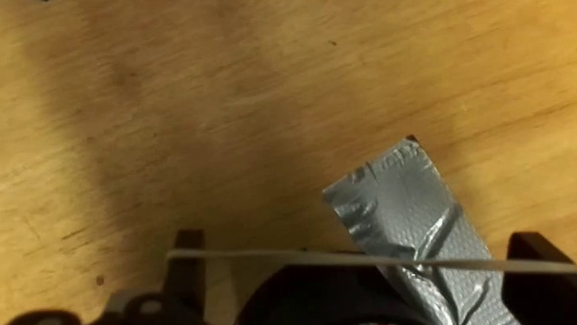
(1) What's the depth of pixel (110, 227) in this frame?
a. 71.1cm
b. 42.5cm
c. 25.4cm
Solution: c
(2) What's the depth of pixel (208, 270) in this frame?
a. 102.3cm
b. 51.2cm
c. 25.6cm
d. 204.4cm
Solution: c
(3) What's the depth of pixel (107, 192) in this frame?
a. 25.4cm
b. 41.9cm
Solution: a
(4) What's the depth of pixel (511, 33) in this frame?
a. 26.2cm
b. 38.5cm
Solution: a
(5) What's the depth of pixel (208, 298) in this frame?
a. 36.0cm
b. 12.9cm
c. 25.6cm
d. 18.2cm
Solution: c
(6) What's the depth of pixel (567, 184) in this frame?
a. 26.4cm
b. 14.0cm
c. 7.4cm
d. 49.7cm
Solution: a
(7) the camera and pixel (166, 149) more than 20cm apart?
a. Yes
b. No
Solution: a
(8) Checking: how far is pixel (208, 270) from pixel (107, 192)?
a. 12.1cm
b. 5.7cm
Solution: b
